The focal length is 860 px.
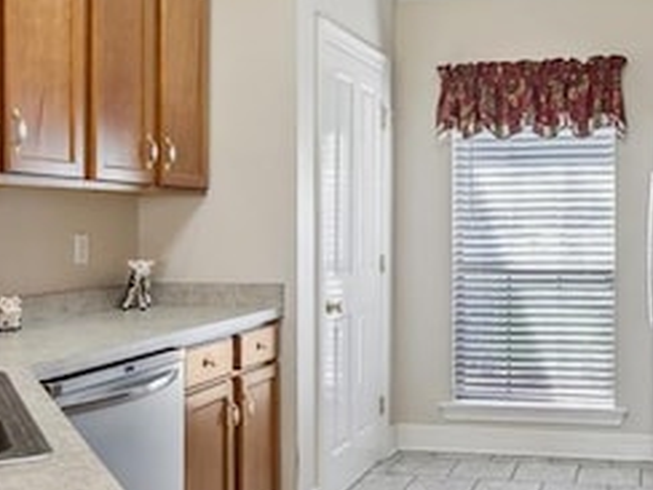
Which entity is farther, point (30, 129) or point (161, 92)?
point (161, 92)

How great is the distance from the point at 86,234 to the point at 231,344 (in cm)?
76

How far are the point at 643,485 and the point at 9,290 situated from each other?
9.43 ft

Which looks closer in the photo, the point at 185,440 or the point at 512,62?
the point at 185,440

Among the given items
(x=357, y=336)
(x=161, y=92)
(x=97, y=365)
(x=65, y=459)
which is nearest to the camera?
(x=65, y=459)

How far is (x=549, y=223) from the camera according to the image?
4590 millimetres

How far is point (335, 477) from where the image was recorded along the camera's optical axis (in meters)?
3.99

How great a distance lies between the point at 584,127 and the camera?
14.4ft

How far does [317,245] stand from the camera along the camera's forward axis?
12.2ft

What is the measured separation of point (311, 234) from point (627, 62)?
2028mm

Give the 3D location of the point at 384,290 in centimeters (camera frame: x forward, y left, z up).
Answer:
(466, -33, -24)

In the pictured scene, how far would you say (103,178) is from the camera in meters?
3.11

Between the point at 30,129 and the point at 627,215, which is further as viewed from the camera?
the point at 627,215

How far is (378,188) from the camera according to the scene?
4544mm

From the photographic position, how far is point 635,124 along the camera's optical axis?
4.37 meters

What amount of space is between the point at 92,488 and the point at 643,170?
147 inches

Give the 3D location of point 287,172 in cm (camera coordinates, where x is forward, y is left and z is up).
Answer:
(353, 14, 29)

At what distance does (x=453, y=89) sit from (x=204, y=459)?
2.47 metres

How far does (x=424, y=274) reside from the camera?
15.9 feet

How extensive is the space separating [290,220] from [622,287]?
1.99 meters

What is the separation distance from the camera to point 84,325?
3.13m

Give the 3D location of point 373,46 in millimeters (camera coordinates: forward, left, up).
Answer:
(4393, -253, 1017)

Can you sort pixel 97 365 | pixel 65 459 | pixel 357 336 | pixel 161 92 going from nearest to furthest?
1. pixel 65 459
2. pixel 97 365
3. pixel 161 92
4. pixel 357 336
